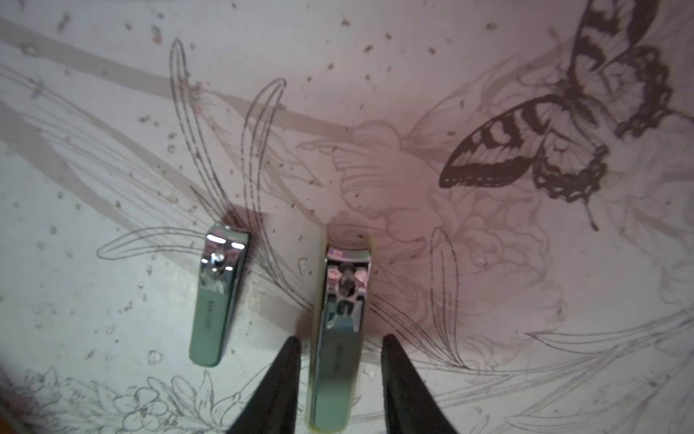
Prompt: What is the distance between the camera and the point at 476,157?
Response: 8.5cm

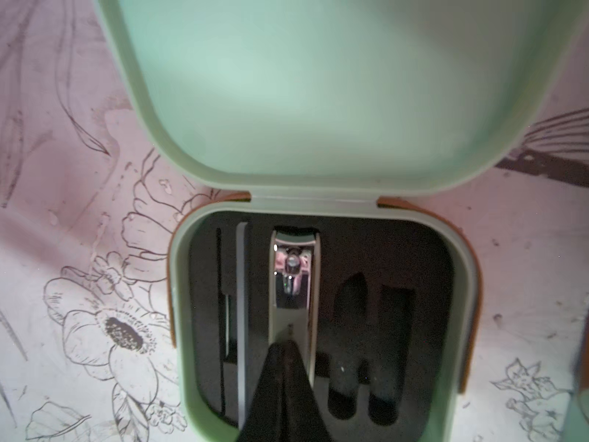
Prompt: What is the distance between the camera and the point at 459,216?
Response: 9.6cm

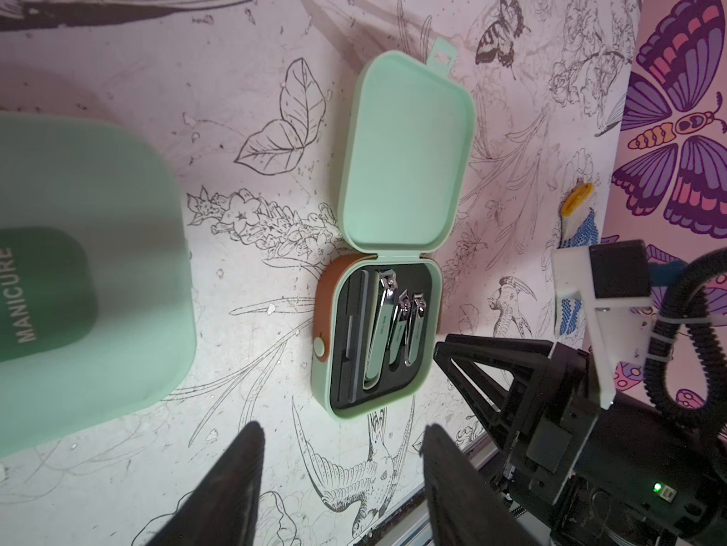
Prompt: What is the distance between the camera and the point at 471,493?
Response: 6.8cm

